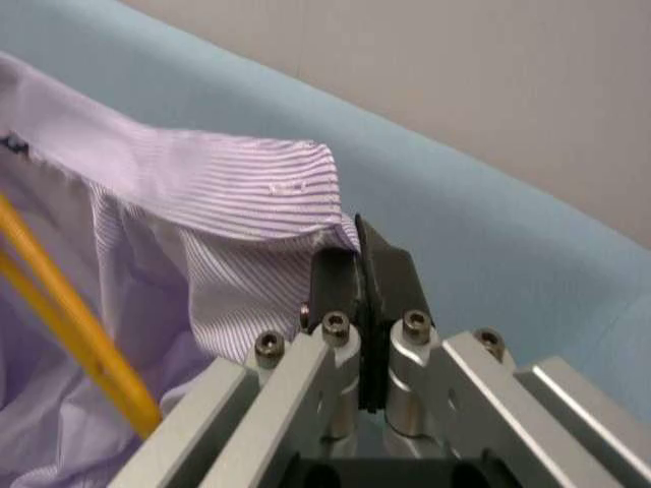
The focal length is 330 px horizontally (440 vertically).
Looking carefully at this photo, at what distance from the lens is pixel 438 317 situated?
51.0 centimetres

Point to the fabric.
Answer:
(255, 203)

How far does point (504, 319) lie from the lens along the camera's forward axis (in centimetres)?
46.8
